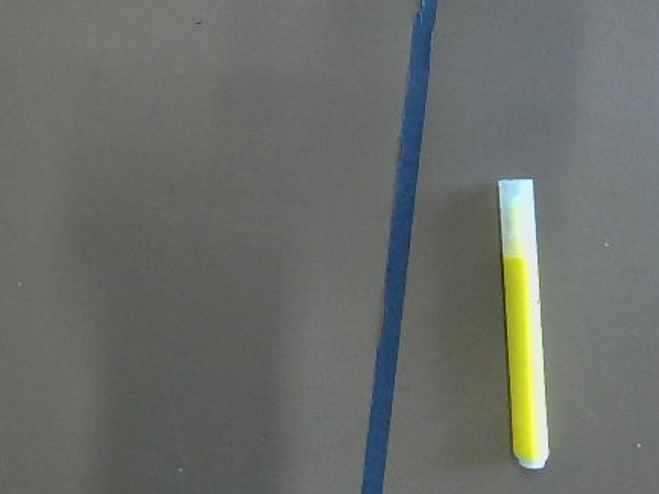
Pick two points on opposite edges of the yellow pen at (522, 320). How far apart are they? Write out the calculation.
Real span ≈ 13.6 cm
Endpoints: (514, 179), (531, 469)
Span in the image = √((531 - 514)² + (469 - 179)²) = 290 px
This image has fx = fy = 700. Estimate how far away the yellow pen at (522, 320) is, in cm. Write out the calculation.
Distance = focal length · real span / span in the image = 700 · 13.6 / 290 = 32.8 cm
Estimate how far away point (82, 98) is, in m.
0.349
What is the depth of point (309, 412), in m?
0.340
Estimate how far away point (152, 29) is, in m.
0.347
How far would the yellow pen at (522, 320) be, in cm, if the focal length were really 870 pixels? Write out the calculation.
Distance = focal length · real span / span in the image = 870 · 13.6 / 290 = 40.8 cm
